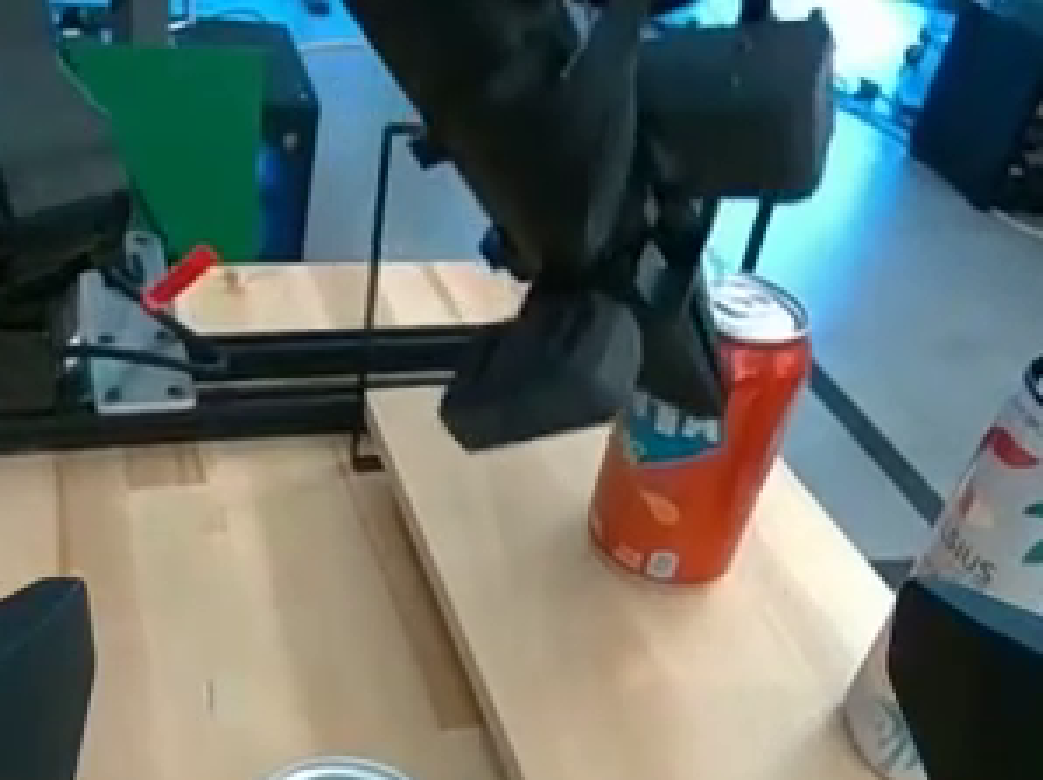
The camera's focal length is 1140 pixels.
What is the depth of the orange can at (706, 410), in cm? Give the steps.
True size ≈ 12.8 cm
Endpoints: (641, 572), (760, 280)
Apparent size = sqrt((760 - 641)^2 + (572 - 280)^2) = 315 px
Distance = focal length * true size / apparent size = 1140 * 12.8 / 315 = 46.3 cm
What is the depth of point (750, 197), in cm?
32.7
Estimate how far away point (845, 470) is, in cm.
211.8
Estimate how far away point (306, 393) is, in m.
0.614
